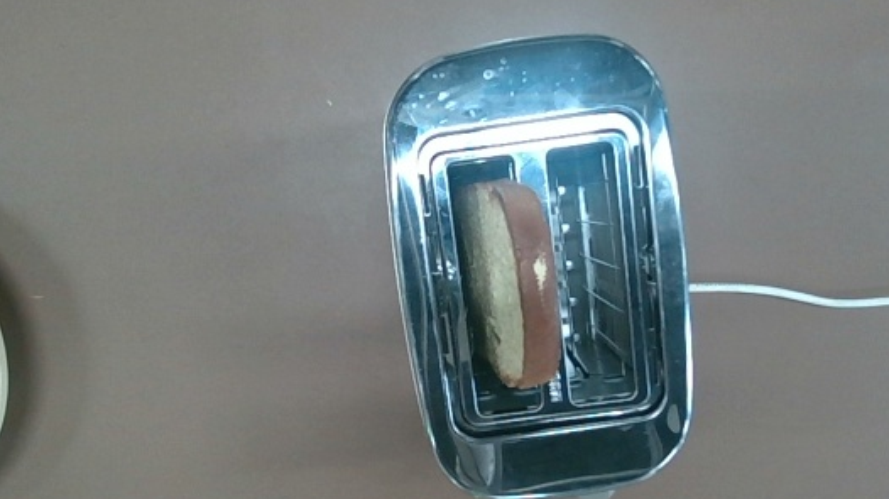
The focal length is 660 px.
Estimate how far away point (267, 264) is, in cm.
53.6
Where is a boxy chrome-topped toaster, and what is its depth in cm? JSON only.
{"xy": [556, 115], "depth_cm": 33.6}
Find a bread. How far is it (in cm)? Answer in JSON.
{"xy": [507, 256], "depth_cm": 30.9}
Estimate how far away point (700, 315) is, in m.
0.535
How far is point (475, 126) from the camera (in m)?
0.339
